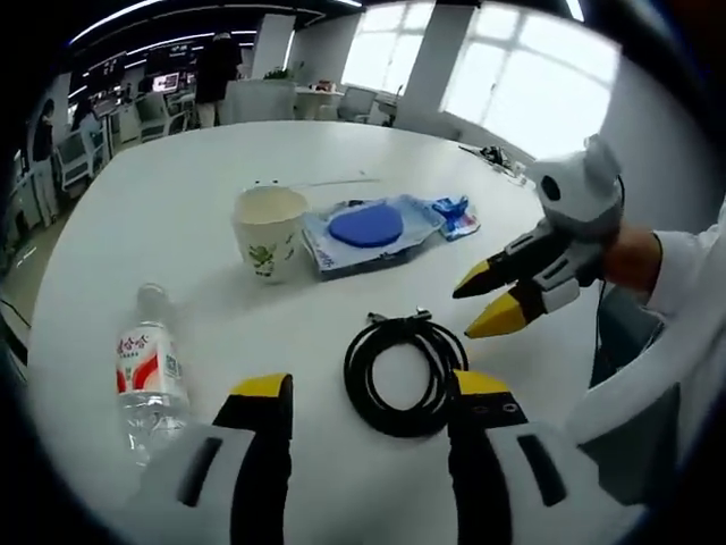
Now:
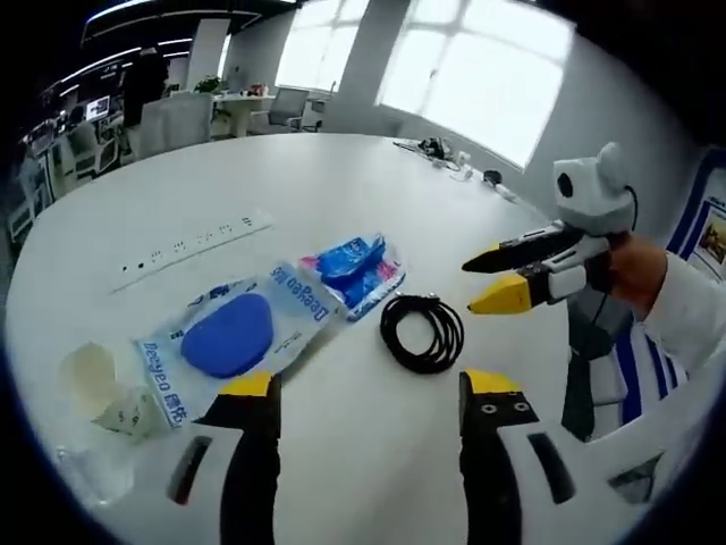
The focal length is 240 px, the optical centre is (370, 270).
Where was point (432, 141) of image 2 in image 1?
[492, 149]
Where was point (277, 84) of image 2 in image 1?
[343, 83]
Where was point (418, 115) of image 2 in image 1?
[479, 125]
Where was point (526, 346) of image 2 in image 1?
hidden
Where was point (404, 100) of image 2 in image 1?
[466, 110]
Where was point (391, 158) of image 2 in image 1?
[456, 158]
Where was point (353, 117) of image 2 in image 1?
[417, 121]
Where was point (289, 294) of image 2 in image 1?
[411, 210]
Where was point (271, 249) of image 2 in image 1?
[385, 192]
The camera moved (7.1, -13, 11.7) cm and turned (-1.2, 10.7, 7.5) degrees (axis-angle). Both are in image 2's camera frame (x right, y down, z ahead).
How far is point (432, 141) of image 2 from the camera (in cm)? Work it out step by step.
In image 1: (492, 149)
Lens distortion: too large to triangulate
Depth ~ 131.8 cm
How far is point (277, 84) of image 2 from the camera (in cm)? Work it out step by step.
In image 1: (343, 83)
Lens distortion: too large to triangulate
Depth ~ 302.7 cm
